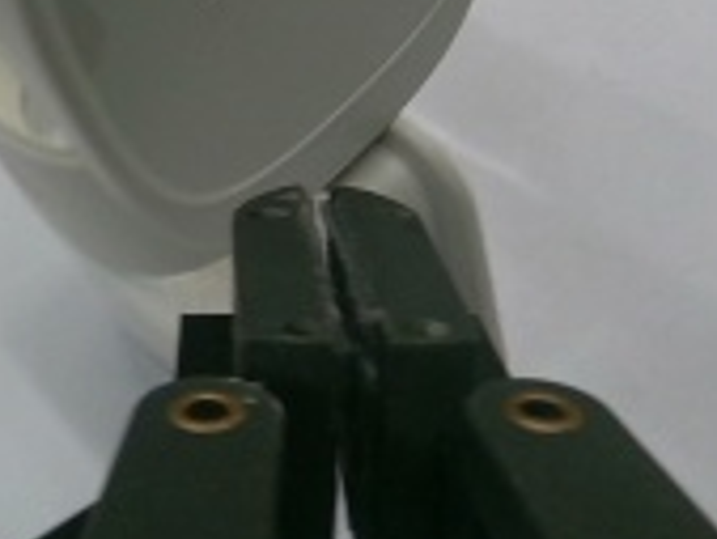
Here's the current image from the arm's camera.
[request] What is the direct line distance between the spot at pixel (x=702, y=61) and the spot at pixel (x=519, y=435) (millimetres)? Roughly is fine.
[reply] 215 millimeters.
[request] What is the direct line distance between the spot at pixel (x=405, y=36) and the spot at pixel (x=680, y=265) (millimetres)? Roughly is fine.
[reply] 117 millimeters.
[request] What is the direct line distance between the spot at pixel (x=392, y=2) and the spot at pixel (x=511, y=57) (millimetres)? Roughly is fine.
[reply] 148 millimeters.
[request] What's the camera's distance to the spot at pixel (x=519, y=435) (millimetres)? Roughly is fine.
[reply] 73 millimeters.
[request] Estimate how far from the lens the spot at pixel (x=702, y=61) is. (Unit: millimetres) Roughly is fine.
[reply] 260 millimeters.
